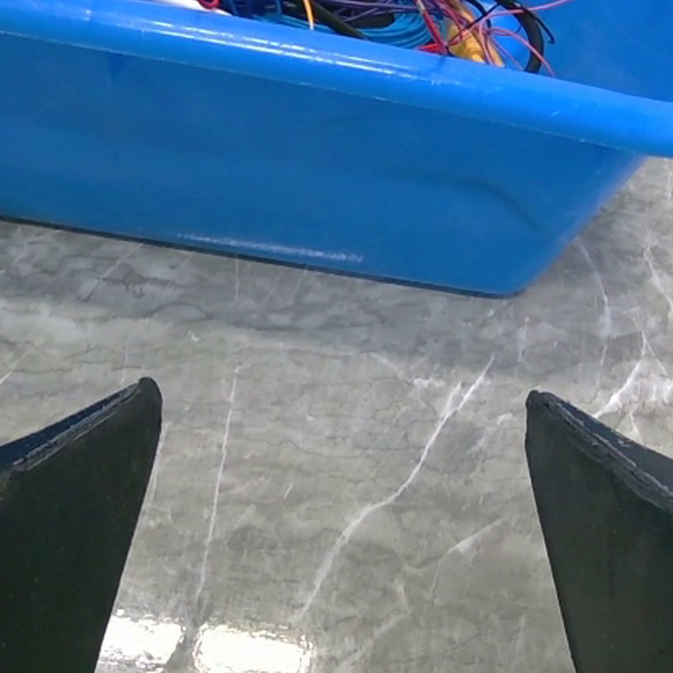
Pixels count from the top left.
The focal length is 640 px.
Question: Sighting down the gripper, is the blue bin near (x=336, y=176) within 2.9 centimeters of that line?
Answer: yes

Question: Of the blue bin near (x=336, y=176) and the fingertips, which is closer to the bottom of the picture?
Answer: the fingertips

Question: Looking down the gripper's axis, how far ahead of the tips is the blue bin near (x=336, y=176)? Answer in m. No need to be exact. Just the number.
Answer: 0.10

